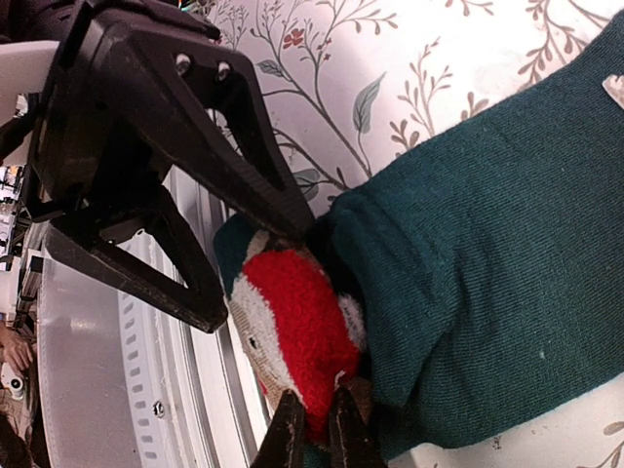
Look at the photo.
which one is more distant the point at (105, 354) or the teal fabric at (487, 224) Answer: the point at (105, 354)
Find the distance between the teal fabric at (487, 224) and the point at (105, 354). Answer: ~26.8 cm
How far do you reckon the point at (222, 144) is from the point at (540, 398)? Answer: ~10.6 cm
camera to the point at (222, 144) distance pls Answer: ~8.2 cm
From the camera's point of view, is the point at (540, 398) more than 20 cm away? Answer: no
How far is the point at (145, 253) from where the picture was taken? Answer: ~19.9 cm
